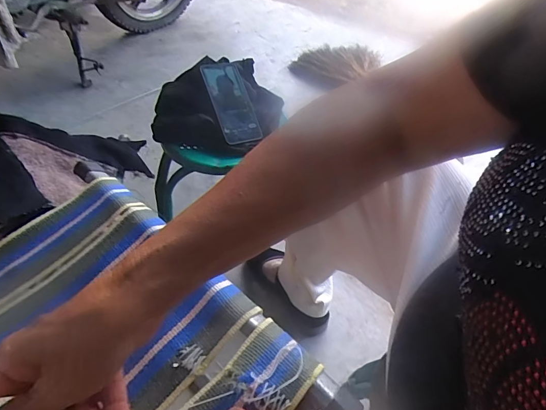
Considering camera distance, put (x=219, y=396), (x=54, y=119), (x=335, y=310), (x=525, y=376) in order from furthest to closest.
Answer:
1. (x=54, y=119)
2. (x=335, y=310)
3. (x=219, y=396)
4. (x=525, y=376)

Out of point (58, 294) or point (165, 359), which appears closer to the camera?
point (165, 359)

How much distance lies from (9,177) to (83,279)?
0.265m

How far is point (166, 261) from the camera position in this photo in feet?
0.708

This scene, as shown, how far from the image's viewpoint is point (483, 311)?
0.550 feet

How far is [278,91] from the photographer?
1.364 meters

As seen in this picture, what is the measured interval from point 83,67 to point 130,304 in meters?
1.276

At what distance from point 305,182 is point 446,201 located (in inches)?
9.11

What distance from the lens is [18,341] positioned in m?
0.201

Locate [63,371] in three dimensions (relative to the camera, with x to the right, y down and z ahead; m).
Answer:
(-0.107, 0.085, 0.193)

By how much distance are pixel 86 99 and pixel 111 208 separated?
996 mm

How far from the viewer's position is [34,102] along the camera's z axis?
1145mm

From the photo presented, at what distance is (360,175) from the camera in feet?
0.838

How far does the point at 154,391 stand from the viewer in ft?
0.919

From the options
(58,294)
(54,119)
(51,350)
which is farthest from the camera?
(54,119)

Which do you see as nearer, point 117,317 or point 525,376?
point 525,376

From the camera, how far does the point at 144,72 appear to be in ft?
4.473

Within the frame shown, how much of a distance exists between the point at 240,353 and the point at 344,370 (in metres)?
0.455

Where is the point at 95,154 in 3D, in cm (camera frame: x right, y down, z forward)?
(-29.2, -8.4, 61.8)

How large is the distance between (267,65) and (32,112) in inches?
32.19

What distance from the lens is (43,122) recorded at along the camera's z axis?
1.104 metres

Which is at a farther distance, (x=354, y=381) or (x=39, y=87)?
(x=39, y=87)

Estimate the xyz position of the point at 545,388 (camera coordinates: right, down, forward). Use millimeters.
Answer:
(98, 66, 133)
